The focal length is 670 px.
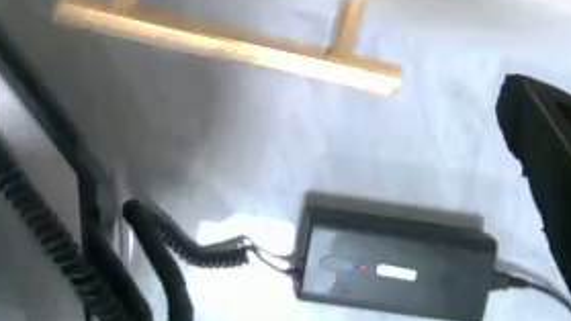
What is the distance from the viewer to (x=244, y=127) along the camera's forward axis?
2.539 ft

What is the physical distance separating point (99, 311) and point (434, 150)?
0.44m

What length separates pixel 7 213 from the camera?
49.5cm

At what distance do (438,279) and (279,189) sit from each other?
0.678 ft

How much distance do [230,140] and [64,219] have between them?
29.3 centimetres

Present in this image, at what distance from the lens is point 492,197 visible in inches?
32.36

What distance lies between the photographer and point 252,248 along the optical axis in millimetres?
803

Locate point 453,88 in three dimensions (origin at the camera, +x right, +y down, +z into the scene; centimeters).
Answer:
(18.8, -8.3, 78.8)

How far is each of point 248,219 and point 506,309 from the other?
332mm

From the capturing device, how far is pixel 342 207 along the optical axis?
2.647ft

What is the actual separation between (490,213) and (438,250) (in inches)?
3.32

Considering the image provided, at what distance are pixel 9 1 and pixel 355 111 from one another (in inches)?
16.41

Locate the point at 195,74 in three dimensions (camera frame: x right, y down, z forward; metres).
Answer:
(-0.105, -0.099, 0.755)

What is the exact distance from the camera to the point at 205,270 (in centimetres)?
80.2

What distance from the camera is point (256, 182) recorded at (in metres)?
0.79

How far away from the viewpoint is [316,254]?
30.59 inches

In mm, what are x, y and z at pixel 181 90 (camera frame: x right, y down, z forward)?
(-121, -80, 757)

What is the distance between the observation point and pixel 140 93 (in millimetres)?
753
